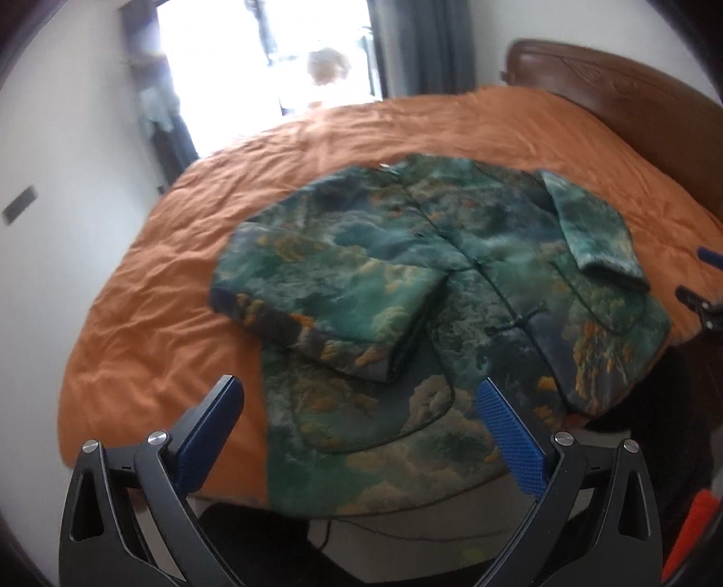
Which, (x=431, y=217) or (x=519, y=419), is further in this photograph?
(x=431, y=217)

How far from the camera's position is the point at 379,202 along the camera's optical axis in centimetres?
48.1

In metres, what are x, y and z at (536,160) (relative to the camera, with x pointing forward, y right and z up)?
(0.611, 0.512, 0.397)

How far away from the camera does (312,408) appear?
228 millimetres

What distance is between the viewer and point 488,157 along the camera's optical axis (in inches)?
24.73

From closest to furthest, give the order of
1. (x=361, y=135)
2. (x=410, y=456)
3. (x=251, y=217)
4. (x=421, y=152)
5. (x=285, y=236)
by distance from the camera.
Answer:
(x=410, y=456) → (x=285, y=236) → (x=251, y=217) → (x=421, y=152) → (x=361, y=135)

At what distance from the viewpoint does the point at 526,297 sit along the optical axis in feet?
0.875

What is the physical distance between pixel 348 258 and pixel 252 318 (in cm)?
14.0

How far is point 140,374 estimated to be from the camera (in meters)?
0.291

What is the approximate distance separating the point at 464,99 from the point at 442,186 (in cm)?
128.5

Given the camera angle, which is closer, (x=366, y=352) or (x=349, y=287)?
(x=366, y=352)

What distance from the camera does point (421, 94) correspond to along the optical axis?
195.2cm

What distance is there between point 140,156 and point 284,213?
2.299 meters

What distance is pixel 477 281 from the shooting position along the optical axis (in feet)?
0.970

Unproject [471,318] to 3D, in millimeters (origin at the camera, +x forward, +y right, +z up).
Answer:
(260, 112, -20)

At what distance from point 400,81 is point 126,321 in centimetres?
259.8

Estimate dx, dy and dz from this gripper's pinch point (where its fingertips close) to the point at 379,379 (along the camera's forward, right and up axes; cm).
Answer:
(9.6, 1.8, -3.4)

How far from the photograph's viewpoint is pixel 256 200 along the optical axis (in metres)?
0.584

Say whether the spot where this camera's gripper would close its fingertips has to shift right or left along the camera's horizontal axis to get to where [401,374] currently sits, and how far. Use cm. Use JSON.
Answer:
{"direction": "right", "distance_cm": 3.9}

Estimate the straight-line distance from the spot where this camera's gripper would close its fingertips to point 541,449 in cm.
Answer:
9.0

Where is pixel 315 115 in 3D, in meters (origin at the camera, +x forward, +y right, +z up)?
(1.234, -0.227, 0.961)

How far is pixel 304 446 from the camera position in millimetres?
206

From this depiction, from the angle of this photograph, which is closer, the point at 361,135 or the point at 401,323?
the point at 401,323

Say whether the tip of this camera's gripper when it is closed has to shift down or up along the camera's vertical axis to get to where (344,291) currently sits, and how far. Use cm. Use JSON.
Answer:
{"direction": "up", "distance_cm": 4.2}

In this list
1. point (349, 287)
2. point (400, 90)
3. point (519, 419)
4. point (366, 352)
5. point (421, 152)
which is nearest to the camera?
point (519, 419)

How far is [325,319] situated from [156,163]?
2.737 m

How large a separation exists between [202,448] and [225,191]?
2.567ft
